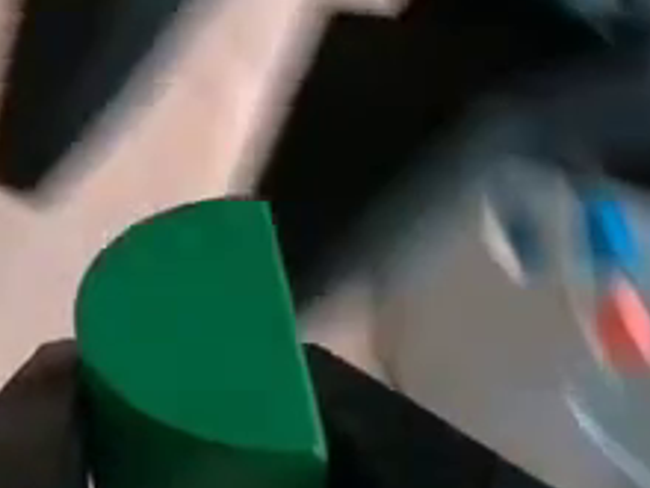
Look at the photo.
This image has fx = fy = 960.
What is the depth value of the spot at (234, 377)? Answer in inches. 3.5
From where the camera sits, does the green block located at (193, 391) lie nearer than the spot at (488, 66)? yes
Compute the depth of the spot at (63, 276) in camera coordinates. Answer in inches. 10.4
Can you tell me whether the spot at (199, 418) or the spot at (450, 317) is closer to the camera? spot at (199, 418)
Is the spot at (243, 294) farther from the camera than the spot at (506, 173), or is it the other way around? spot at (506, 173)
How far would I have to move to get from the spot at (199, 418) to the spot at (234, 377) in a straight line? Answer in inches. 0.2
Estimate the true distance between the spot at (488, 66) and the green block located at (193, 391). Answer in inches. 3.4
